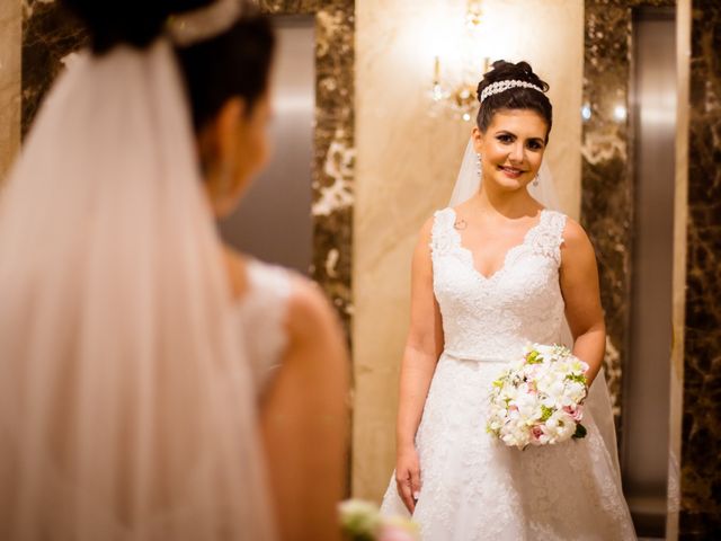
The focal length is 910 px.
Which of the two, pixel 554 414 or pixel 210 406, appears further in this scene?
pixel 554 414

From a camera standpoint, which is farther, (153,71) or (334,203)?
(334,203)

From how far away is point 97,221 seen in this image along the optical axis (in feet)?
5.17

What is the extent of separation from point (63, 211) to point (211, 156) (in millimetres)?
279

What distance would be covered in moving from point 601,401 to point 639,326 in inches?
54.7

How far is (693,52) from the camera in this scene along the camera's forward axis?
321 centimetres

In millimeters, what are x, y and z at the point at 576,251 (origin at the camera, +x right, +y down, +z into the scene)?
(839, -72, 3549)

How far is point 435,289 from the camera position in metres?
3.65

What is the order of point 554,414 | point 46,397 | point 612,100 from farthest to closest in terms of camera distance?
1. point 612,100
2. point 554,414
3. point 46,397

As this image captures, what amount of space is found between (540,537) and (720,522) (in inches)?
24.9

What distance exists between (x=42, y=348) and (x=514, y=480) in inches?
90.2

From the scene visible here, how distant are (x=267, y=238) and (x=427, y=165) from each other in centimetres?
103

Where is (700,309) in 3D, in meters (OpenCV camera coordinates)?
(1.20, 0.14, 3.24)

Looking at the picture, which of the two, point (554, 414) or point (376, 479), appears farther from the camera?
point (376, 479)

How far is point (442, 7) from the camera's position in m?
4.95

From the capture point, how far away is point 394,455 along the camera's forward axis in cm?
506

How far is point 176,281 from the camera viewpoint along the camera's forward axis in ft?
5.14

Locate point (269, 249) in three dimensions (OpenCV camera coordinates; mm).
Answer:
(-525, -121, 5285)

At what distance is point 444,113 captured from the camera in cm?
495

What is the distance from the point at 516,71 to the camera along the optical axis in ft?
12.2

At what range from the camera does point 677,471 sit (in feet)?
10.8

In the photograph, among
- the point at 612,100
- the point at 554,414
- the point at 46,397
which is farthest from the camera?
the point at 612,100

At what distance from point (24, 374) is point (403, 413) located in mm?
2335
